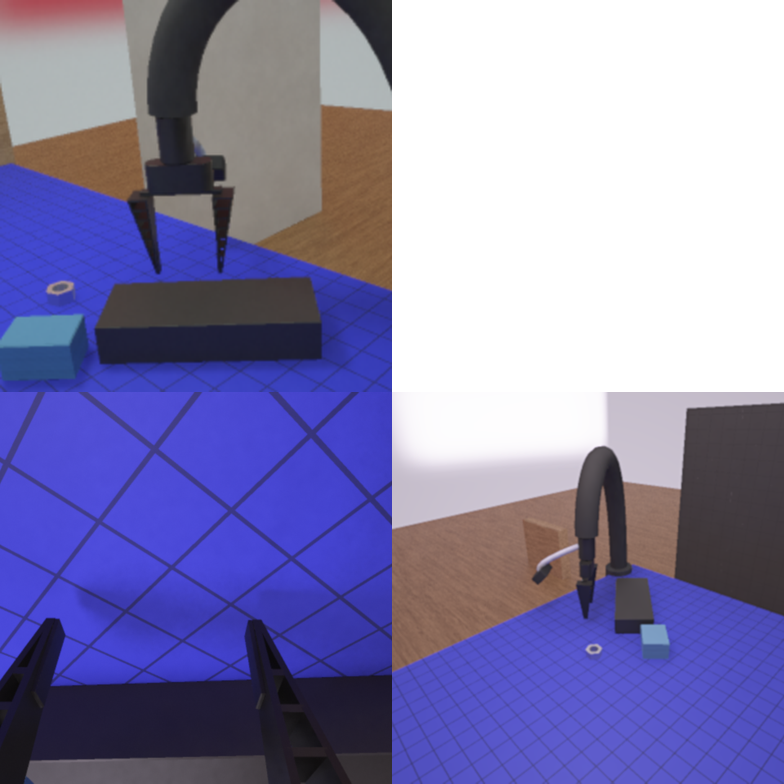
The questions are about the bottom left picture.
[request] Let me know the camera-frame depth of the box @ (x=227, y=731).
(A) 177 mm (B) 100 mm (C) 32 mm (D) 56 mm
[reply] (A)
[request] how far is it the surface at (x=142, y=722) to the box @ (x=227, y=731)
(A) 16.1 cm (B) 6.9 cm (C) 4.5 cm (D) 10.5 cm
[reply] (C)
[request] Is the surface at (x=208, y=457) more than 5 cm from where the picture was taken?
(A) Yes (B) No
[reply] (A)
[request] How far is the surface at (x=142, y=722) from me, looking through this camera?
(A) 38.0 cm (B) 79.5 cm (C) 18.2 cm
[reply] (C)
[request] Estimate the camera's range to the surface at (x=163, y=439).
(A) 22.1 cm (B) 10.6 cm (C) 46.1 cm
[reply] (B)
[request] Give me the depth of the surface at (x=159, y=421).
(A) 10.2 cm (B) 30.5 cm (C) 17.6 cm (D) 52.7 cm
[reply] (A)
